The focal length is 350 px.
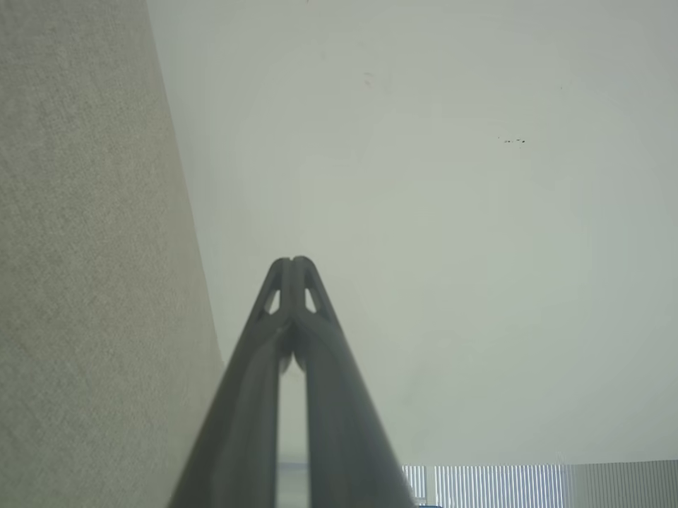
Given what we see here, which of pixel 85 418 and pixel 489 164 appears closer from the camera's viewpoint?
pixel 85 418

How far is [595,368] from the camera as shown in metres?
0.97

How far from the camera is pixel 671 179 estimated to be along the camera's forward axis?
631mm

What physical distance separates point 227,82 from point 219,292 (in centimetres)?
43.2

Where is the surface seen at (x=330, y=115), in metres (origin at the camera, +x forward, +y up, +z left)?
(0.559, 0.227, 0.015)

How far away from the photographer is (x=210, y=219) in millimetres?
648

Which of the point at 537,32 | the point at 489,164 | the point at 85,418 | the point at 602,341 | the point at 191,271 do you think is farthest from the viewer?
the point at 602,341

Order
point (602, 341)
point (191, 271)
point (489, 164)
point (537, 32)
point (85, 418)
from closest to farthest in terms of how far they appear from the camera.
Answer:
point (85, 418) → point (191, 271) → point (537, 32) → point (489, 164) → point (602, 341)

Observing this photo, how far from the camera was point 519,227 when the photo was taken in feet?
2.31

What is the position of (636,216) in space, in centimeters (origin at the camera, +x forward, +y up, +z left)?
(69.5, 7.2, -56.1)

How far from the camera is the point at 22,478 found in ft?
0.51

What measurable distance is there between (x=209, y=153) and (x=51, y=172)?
1.400ft

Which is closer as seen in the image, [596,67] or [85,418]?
[85,418]

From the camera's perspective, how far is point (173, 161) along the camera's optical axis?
344 millimetres

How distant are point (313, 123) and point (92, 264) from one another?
435 millimetres

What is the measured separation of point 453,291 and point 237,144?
0.54 m

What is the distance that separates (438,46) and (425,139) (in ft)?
0.46

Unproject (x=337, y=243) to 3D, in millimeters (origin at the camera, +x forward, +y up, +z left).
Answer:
(704, 24, 5)

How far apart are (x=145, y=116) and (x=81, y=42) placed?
0.09 metres

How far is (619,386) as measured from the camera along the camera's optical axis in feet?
3.32

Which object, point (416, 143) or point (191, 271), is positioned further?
point (416, 143)

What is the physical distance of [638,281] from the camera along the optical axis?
79.9 cm

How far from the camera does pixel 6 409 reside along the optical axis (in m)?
0.15
